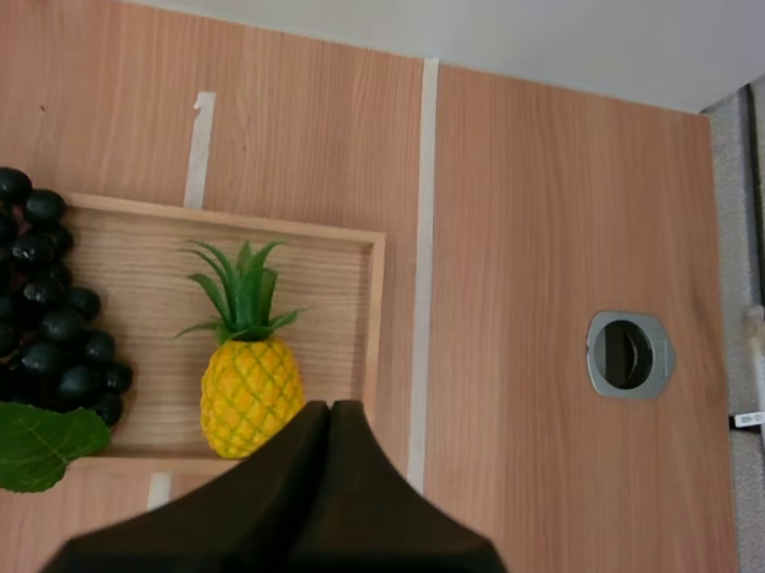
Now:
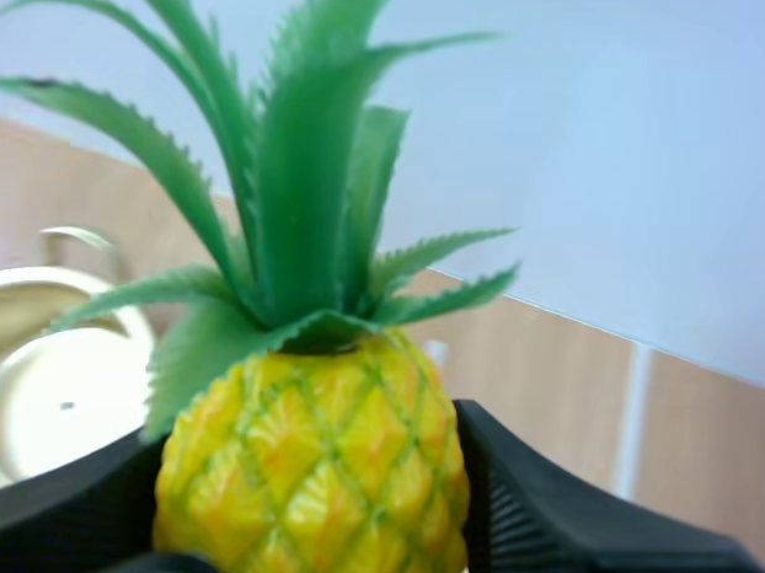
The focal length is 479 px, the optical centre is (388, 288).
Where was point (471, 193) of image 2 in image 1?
out of view
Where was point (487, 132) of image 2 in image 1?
out of view
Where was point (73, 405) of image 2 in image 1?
out of view
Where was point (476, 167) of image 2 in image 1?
out of view
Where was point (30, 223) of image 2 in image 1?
out of view
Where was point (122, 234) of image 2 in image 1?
out of view
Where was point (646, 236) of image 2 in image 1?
out of view
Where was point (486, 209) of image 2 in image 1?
out of view
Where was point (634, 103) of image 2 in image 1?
out of view
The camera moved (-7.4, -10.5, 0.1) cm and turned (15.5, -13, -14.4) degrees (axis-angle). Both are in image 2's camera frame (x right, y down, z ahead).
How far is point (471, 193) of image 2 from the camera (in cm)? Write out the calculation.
In image 1: out of view, so can't triangulate
Estimated depth: about 29.6 cm
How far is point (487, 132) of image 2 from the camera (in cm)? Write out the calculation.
In image 1: out of view, so can't triangulate
Estimated depth: about 24.3 cm
